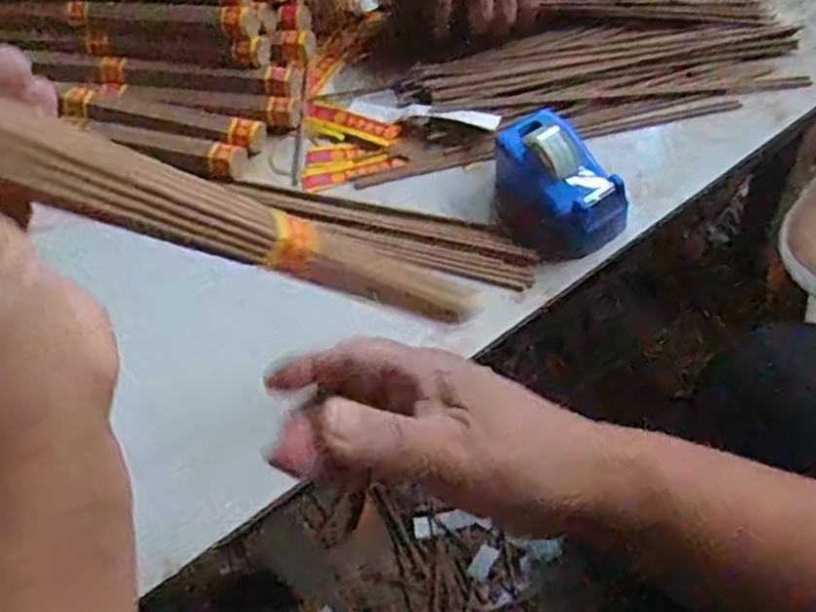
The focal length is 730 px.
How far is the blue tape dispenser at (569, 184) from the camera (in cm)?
52.4
